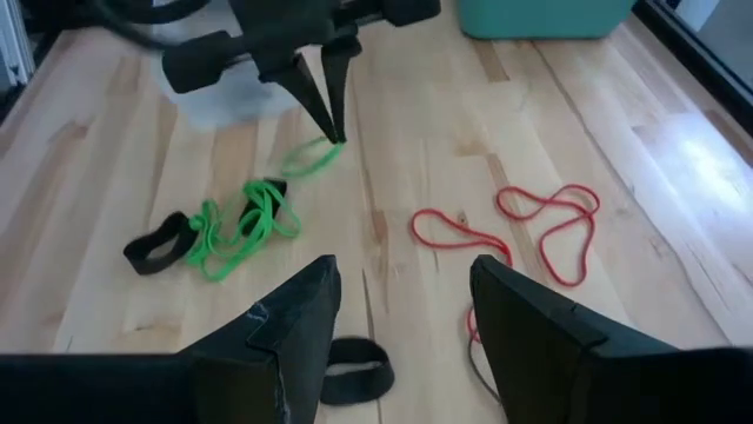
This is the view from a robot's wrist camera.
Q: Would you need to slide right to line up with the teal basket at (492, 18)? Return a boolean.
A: true
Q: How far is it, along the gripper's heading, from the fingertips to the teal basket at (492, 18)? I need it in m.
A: 0.363 metres
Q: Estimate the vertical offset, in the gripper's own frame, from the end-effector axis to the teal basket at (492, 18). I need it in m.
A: up: 0.103 metres
